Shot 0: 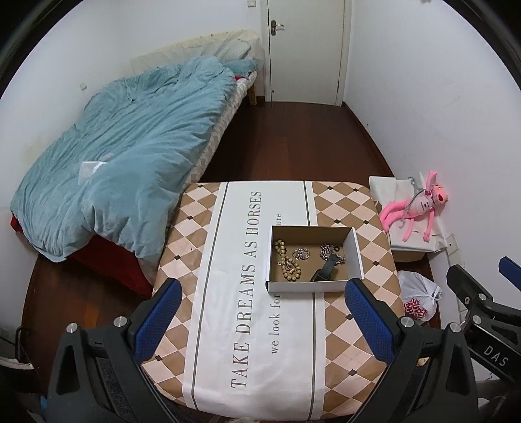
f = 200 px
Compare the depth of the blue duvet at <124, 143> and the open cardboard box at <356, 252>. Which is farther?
the blue duvet
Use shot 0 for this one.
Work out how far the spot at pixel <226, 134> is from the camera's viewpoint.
156.6 centimetres
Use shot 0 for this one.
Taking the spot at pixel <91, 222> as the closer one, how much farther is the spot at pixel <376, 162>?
98.0 centimetres
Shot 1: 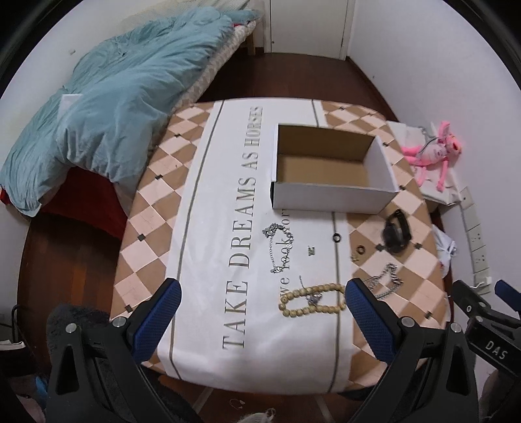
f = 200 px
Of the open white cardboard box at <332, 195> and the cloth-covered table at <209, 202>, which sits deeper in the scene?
the cloth-covered table
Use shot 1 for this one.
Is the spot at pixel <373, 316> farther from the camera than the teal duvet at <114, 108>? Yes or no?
no
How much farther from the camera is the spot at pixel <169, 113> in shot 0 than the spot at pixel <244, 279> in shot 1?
41.1 centimetres
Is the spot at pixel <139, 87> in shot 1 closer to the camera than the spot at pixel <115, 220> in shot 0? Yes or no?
yes
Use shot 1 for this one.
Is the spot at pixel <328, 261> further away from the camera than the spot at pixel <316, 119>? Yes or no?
no
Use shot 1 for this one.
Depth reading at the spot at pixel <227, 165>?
33.6 centimetres
